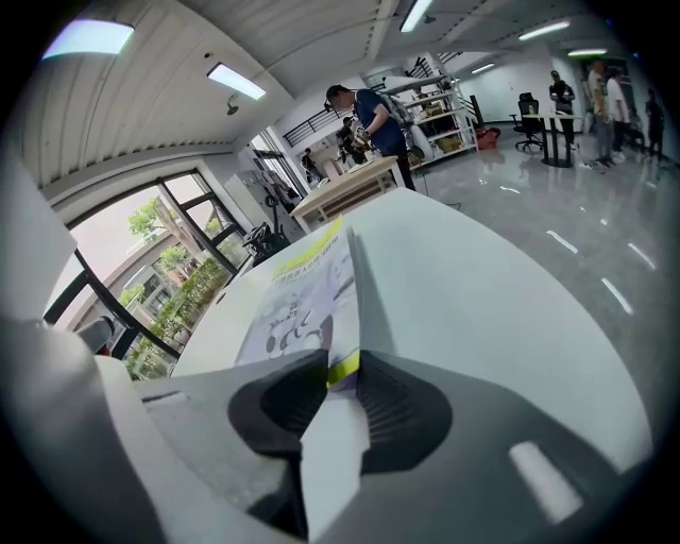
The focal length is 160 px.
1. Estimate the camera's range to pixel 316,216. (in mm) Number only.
4030
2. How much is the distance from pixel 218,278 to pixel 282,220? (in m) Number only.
1.796
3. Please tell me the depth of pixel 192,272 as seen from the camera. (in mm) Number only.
1850
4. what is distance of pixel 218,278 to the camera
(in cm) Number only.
223.8
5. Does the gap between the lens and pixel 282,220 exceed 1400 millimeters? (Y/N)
Y
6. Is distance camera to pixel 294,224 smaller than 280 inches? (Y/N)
Y
